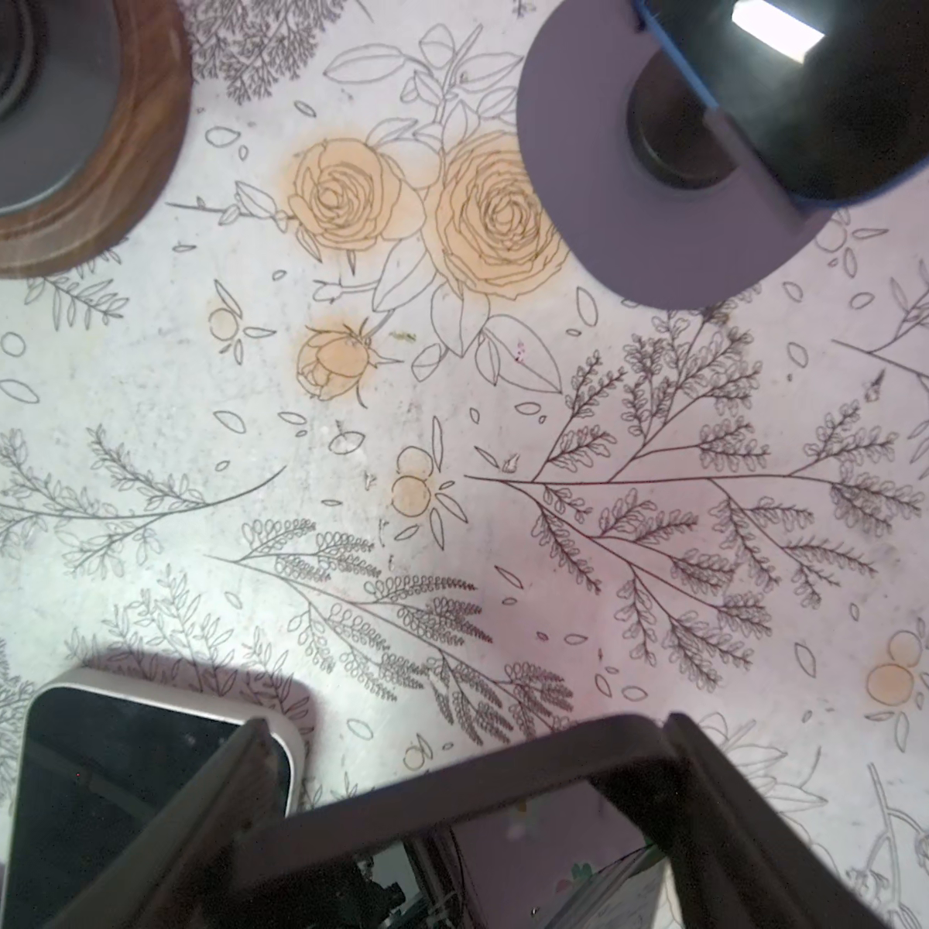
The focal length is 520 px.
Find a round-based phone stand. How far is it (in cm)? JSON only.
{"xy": [674, 217], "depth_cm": 13.3}
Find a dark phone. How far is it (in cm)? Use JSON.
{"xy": [912, 69], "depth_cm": 6.2}
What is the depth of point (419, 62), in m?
0.13
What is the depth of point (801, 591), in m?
0.14
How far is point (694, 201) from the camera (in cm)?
13.3
